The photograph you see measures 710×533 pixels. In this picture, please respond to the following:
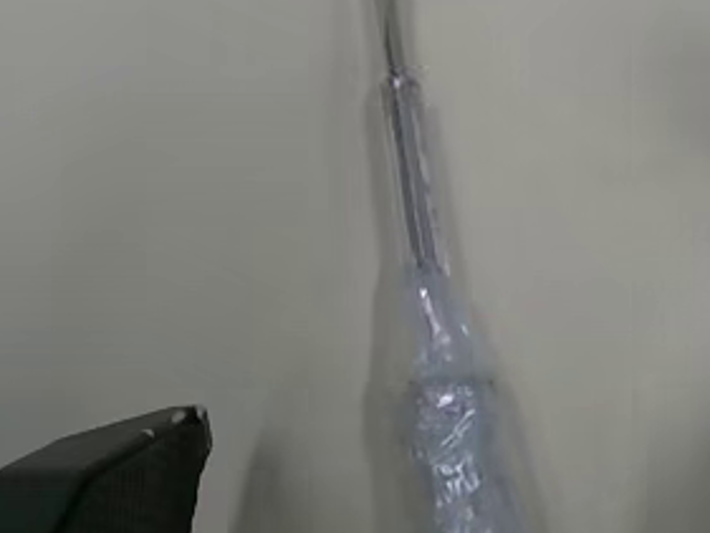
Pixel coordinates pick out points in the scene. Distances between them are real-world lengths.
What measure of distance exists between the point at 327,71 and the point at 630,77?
0.042m

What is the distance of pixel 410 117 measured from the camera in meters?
0.133

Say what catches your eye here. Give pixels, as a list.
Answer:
- clear-handled screwdriver (458, 501)

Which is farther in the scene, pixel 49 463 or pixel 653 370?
pixel 653 370

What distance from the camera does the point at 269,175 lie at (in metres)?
0.137

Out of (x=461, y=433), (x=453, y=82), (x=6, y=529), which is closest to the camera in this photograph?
(x=6, y=529)

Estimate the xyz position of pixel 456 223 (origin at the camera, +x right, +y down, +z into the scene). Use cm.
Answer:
(1.3, -0.6, 13.0)

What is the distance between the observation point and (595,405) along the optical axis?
0.397ft

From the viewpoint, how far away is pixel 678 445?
0.119 m

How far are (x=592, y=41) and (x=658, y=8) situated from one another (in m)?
0.012

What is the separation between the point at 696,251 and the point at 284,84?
0.199ft

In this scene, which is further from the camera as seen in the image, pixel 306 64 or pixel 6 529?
pixel 306 64

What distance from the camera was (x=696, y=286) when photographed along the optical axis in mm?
127

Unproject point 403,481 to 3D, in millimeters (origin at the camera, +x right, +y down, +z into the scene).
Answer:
(6, 26, 117)

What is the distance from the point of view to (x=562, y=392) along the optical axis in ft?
0.399

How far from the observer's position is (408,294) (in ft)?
0.413

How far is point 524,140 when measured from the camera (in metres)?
0.135

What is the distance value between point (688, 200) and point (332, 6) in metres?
0.057
